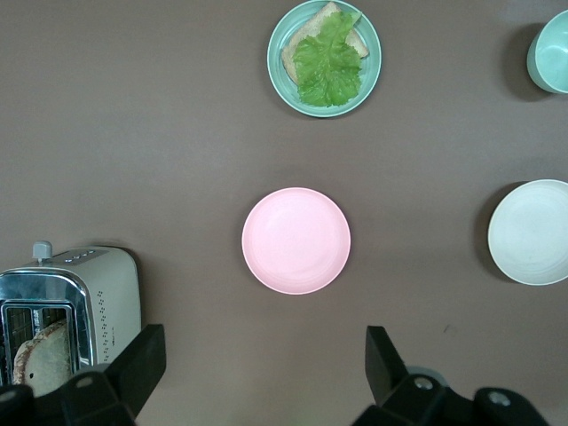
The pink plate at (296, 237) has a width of 19.8 cm.
